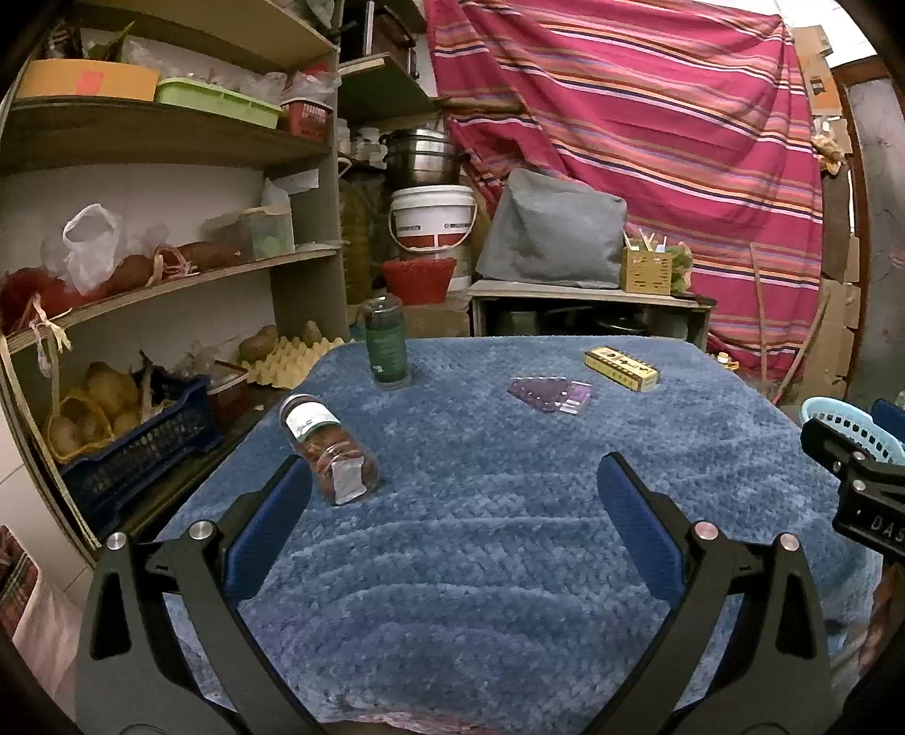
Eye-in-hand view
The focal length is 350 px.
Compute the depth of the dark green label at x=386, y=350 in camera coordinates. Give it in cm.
47.0 cm
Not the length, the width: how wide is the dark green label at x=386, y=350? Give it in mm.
52 mm
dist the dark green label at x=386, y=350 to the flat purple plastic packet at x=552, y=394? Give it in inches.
9.0 in
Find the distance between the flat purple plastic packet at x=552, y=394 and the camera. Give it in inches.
17.3 in
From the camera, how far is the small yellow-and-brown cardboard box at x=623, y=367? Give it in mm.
476 mm
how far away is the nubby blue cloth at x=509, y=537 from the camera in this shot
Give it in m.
0.232 m
